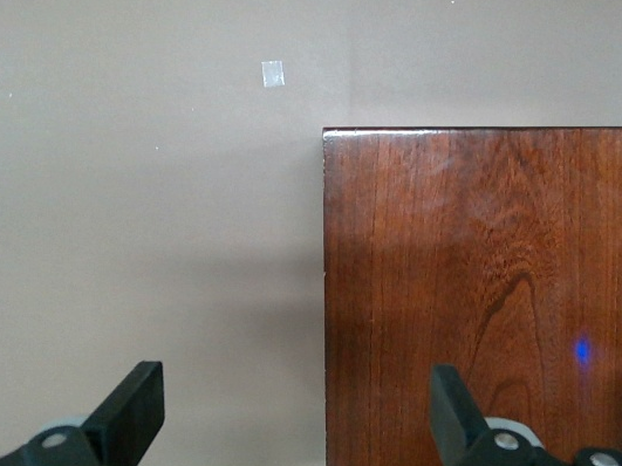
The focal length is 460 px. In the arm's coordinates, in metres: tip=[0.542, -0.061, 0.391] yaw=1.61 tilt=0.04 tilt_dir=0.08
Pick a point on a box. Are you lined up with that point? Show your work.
Box: pixel (476, 293)
Spot straight below the gripper: (318, 211)
Offset right in the picture ≈ 0.127 m
Offset up in the picture ≈ -0.037 m
Picture right, in the arm's axes = (cos(yaw), sin(yaw)) = (cos(1.61), sin(1.61)) = (-0.039, 0.999)
Picture up, in the arm's axes = (-sin(yaw), cos(yaw)) = (-0.999, -0.039)
Move = offset right × picture right + offset up × picture up = 0.127 × (-0.039, 0.999) + (-0.037) × (-0.999, -0.039) = (0.032, 0.128) m
Goal = tip + move = (0.542, -0.061) + (0.032, 0.128) = (0.574, 0.067) m
Distance to move = √(0.032² + 0.128²) = 0.132 m
Lined up (within 0.02 m)? 0.132 ≥ 0.02, so no
